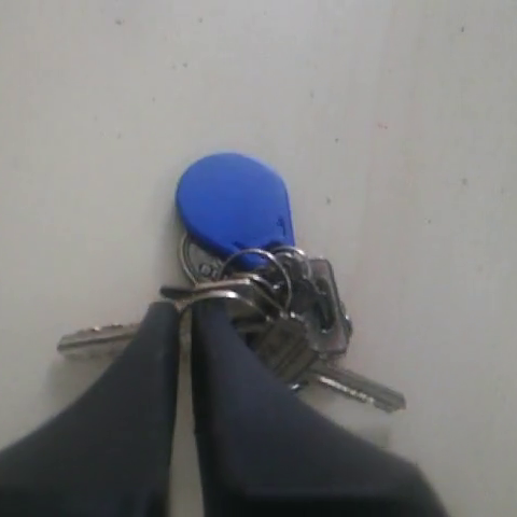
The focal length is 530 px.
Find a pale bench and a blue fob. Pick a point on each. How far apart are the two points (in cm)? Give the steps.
Pale bench: pixel (10, 162), depth: about 15.7 cm
Blue fob: pixel (234, 206), depth: about 14.3 cm
Difference in the image plane: about 6.6 cm
Depth difference = 15.7 - 14.3 = 1.4 cm
Total distance = sqrt(difference in the image plane^2 + depth difference^2) = sqrt(6.6^2 + 1.4^2) = 6.7 cm
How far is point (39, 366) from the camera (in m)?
0.14
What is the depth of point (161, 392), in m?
0.08
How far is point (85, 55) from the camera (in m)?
0.17
